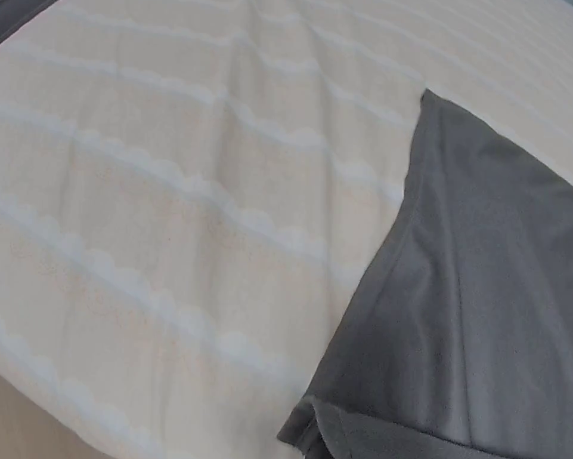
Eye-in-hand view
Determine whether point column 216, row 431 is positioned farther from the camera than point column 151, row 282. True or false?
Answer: False
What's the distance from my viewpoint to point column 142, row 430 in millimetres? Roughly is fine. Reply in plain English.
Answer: Estimated at 150 mm.
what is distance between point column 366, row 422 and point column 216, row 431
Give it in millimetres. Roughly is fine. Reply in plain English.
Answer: Looks like 85 mm.
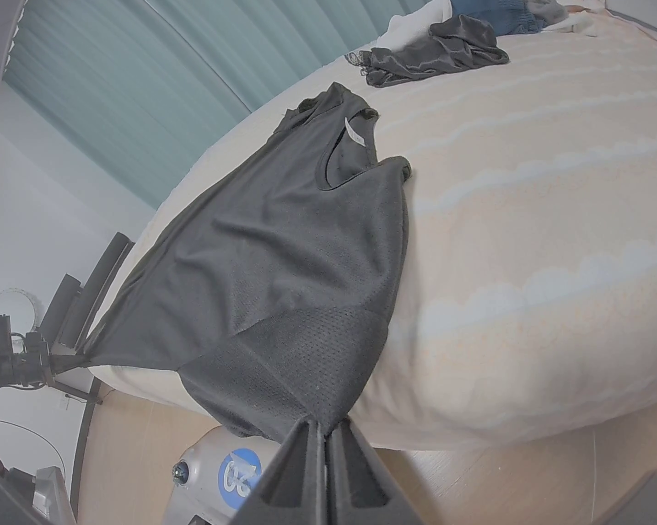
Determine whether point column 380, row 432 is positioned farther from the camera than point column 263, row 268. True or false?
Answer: False
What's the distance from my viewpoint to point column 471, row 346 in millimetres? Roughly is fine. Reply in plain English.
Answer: Estimated at 95 mm.
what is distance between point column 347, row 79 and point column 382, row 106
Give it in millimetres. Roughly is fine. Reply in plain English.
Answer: Looks like 325 mm.
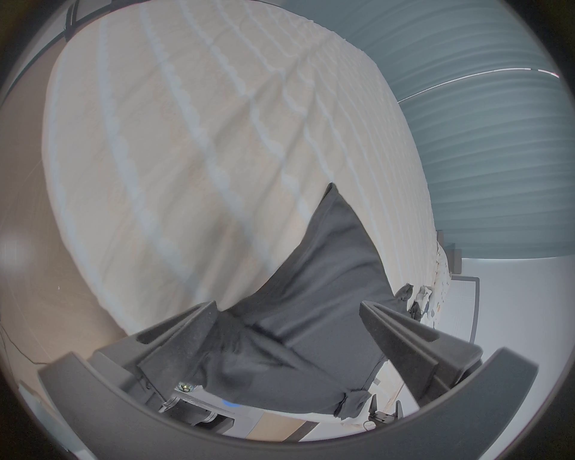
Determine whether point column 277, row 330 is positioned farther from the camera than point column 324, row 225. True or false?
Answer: False
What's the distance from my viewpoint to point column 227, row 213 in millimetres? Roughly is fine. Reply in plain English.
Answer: Estimated at 146 mm.
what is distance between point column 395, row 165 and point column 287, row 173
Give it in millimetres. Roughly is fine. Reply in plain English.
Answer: Looks like 462 mm.
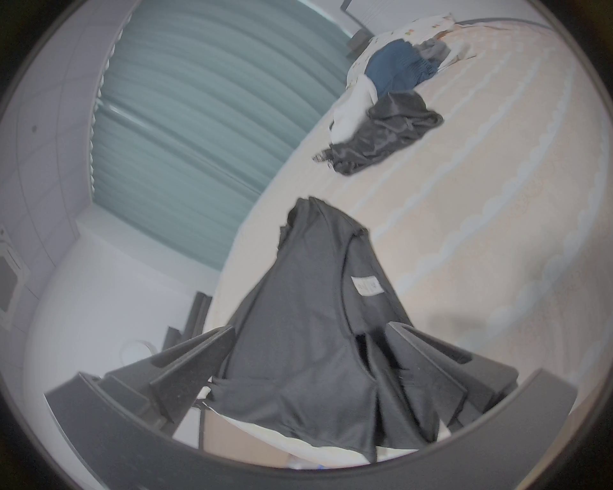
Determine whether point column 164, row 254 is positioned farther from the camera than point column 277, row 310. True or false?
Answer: True
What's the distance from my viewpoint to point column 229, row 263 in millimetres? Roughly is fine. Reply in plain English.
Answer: Estimated at 1145 mm.
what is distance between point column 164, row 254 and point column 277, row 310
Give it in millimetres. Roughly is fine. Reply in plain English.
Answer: Looks like 2731 mm.
